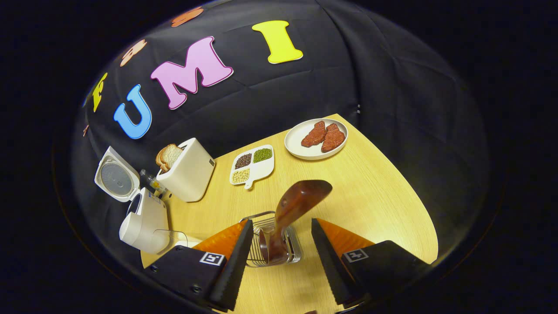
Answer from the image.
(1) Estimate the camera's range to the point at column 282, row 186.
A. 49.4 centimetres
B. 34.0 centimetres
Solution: B
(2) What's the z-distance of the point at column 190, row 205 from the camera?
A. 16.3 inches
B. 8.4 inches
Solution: A
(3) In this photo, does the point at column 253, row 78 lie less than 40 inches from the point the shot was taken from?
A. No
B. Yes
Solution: B
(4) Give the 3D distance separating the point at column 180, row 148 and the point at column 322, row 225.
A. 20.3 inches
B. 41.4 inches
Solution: A
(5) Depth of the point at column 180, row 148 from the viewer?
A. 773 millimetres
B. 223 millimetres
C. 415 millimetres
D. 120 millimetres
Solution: C
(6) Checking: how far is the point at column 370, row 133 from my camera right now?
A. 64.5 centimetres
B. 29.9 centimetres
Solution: A
